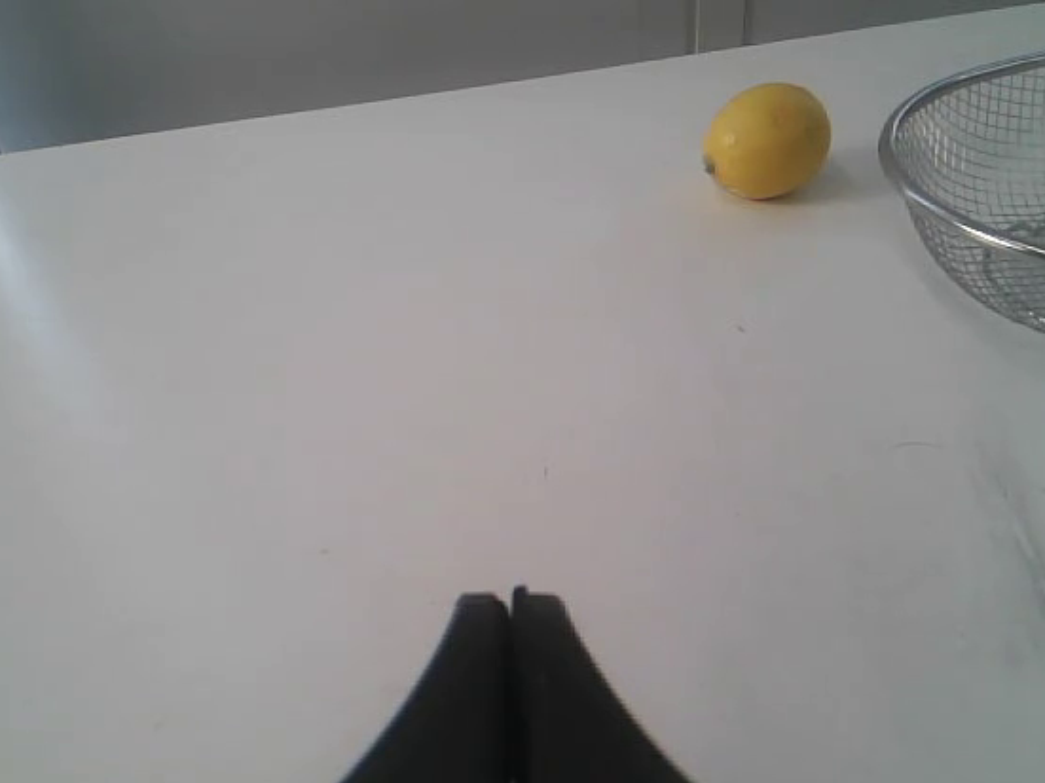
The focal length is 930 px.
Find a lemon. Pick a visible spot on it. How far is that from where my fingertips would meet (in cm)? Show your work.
Where the fingertips would meet: at (510, 661), depth ≈ 12.0 cm
Lemon: at (770, 137), depth ≈ 46.2 cm
Forward = object depth - fingertip depth = 46.2 - 12.0 = 34.2 cm
Right of the fingertips ≈ 13.3 cm
Down from the fingertips ≈ -16.7 cm
Total distance = √(forward² + right² + down²) = √(34.2² + 13.3² + (-16.7)²) = 40.3 cm
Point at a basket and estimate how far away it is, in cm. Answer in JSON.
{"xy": [994, 152], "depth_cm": 43.7}
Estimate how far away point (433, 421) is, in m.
0.385
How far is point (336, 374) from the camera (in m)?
0.420
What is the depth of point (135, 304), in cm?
49.2
